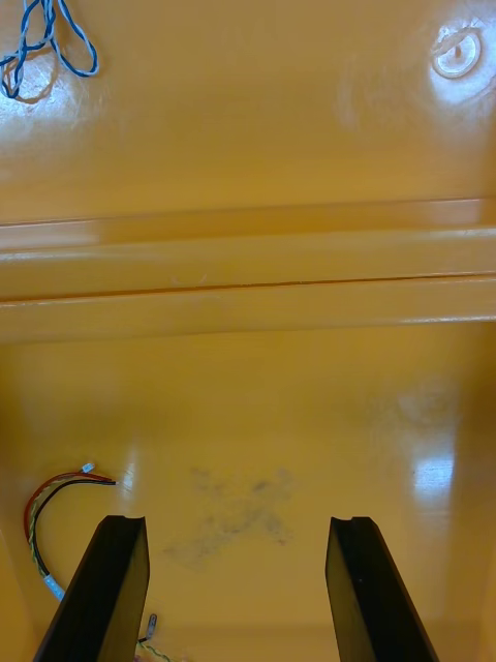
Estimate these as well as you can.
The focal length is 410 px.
Checking: how far is pixel (145, 204) from my camera right now?
0.181m
Determine the distance from pixel (314, 183) to pixel (210, 594).
0.252m
What's the spatial distance between pixel (123, 215) and pixel (150, 372)?
0.078m
How far from pixel (406, 175) is pixel (461, 620)?
0.280m
Checking: how far is pixel (123, 215) from my camera right now?
0.183m
